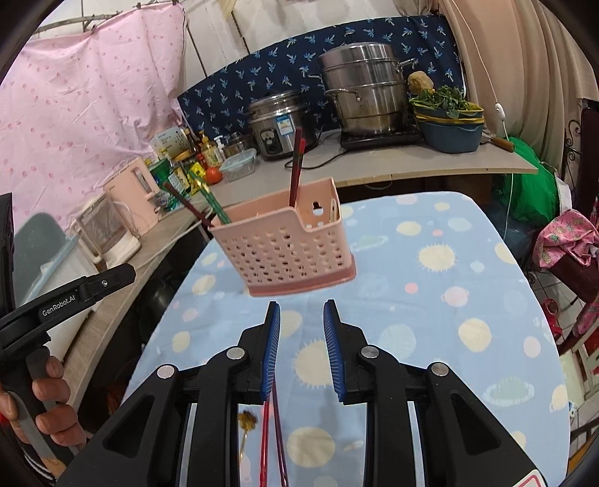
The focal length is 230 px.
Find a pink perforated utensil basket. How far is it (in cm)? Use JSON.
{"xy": [281, 249], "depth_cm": 31.8}
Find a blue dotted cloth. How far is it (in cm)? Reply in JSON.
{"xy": [440, 288], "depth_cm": 28.0}
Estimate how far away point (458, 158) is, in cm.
50.5
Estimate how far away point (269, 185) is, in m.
0.69
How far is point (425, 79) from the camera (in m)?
0.57
